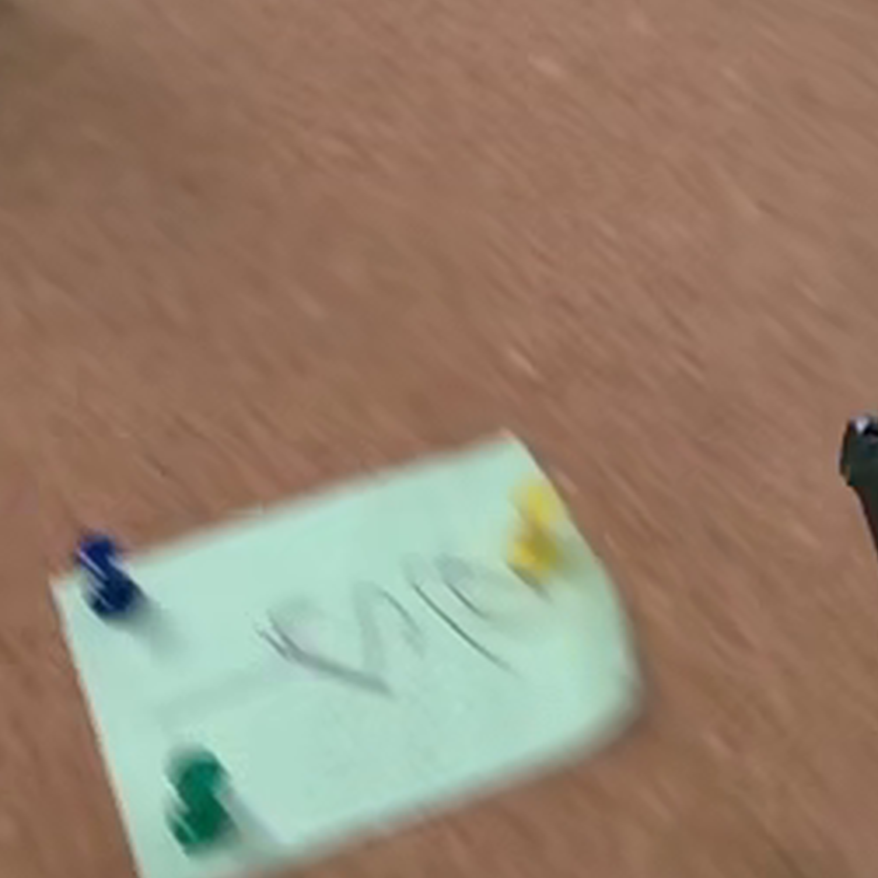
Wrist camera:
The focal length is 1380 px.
If a laser dot intended for the blue pin fell on the green note, would the dot be off to the left or right of where it should be?
Answer: right
If this image were shown on a transparent display and viewed from its front, is the blue pin to the left or right of the green note?
Answer: left
